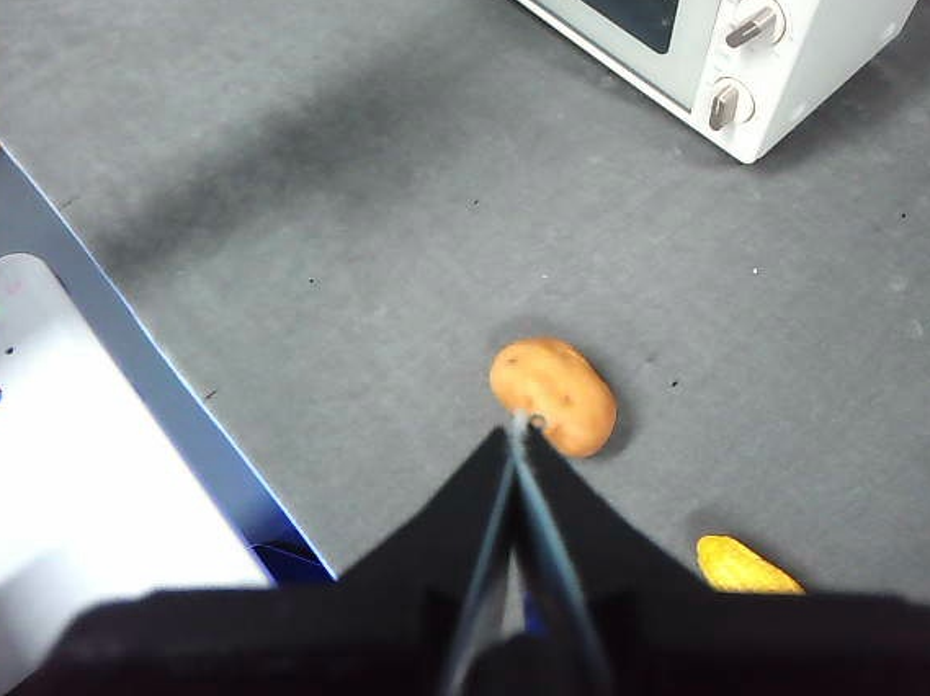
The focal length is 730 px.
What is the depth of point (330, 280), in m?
0.56
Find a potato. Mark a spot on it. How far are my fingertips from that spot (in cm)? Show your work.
Where the fingertips would meet: pixel (517, 443), depth ≈ 13.4 cm
Potato: pixel (543, 378), depth ≈ 47.1 cm
Forward = object depth - fingertip depth = 47.1 - 13.4 = 33.7 cm
Right of the fingertips ≈ 1.6 cm
Down from the fingertips ≈ 2.3 cm
Straight-line distance = sqrt(forward^2 + right^2 + down^2) = sqrt(33.7^2 + 1.6^2 + 2.3^2) = 33.8 cm
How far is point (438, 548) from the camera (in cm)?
8.7
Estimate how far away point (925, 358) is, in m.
0.53
